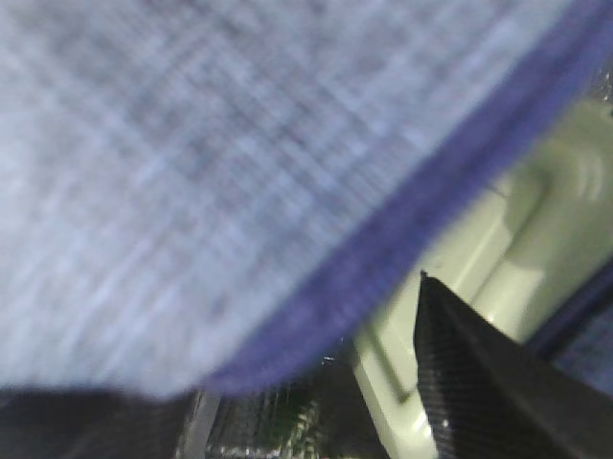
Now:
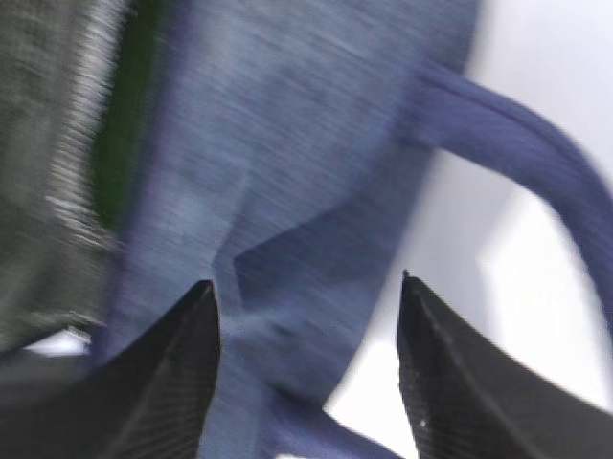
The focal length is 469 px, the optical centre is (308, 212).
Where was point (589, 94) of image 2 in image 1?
out of view
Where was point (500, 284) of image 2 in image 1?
out of view
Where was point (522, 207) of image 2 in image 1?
out of view
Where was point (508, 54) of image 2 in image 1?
out of view
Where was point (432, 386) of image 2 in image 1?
on the gripper
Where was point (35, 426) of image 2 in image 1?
on the gripper
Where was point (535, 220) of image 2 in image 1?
out of view
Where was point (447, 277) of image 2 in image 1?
out of view
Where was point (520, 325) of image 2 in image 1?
out of view
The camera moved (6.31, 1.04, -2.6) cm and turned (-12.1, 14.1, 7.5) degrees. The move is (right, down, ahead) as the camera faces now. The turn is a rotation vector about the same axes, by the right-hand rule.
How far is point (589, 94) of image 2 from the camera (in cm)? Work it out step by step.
In image 1: out of view, so can't triangulate
Estimated depth: about 14.1 cm
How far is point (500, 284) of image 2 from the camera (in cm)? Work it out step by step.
In image 1: out of view, so can't triangulate
Estimated depth: about 16.5 cm
